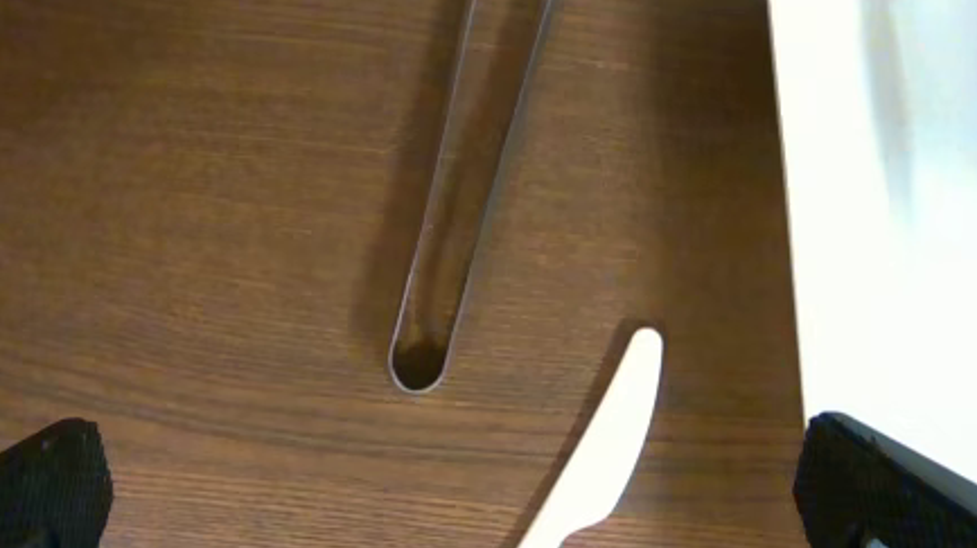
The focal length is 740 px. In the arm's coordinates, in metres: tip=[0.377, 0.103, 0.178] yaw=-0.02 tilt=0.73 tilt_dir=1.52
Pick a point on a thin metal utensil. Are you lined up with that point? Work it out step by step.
Thin metal utensil: pixel (423, 379)
Going straight down, the gripper lands at: (442, 420)
Offset right in the picture ≈ -0.008 m
Offset up in the picture ≈ 0.015 m
Picture right, in the arm's axes = (cos(yaw), sin(yaw)) = (cos(-0.02), sin(-0.02)) = (1.000, -0.020)
Picture up, in the arm's axes = (-sin(yaw), cos(yaw)) = (0.020, 1.000)
Move = offset right × picture right + offset up × picture up = -0.008 × (1.000, -0.020) + 0.015 × (0.020, 1.000) = (-0.008, 0.015) m
Target = tip + move = (0.377, 0.103) + (-0.008, 0.015) = (0.369, 0.118) m
Length of the move = √((-0.008)² + 0.015²) = 0.017 m
Lined up (within 0.02 m)? 0.017 < 0.02, so yes
